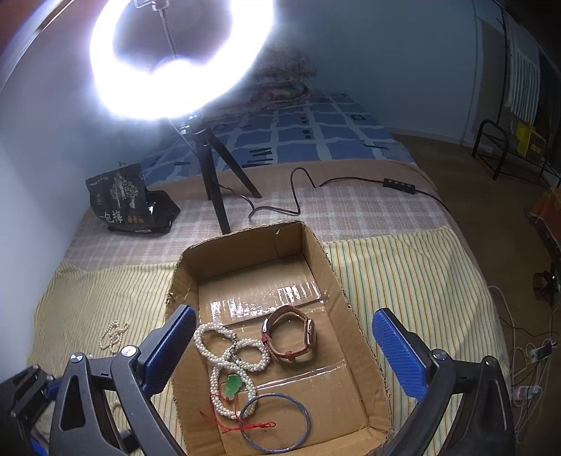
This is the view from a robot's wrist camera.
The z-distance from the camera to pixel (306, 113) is 80.7 cm.
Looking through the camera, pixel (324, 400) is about 17.4 cm away.
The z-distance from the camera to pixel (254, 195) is 41.2 cm.
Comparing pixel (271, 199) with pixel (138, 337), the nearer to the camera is pixel (138, 337).
